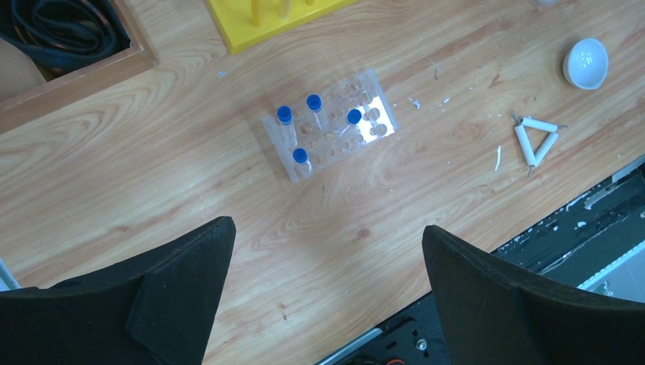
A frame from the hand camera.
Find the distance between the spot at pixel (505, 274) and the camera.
87 millimeters
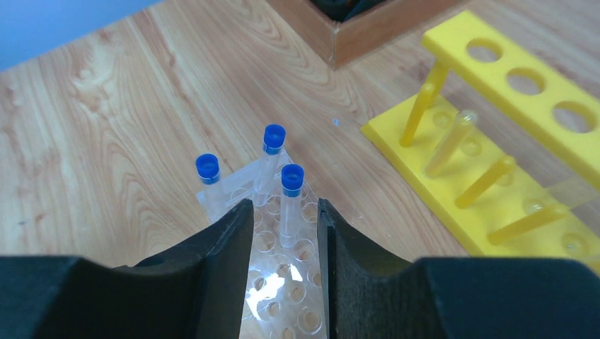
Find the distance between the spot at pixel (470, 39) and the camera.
198 millimeters
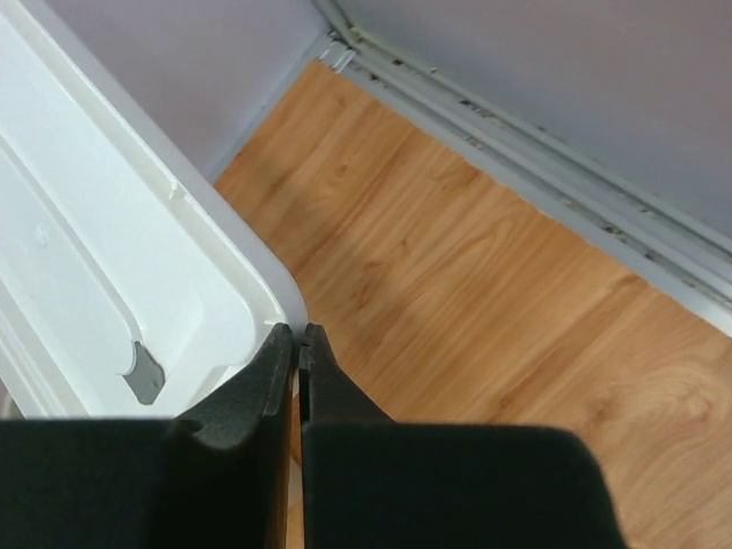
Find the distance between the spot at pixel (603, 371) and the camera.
402 millimeters
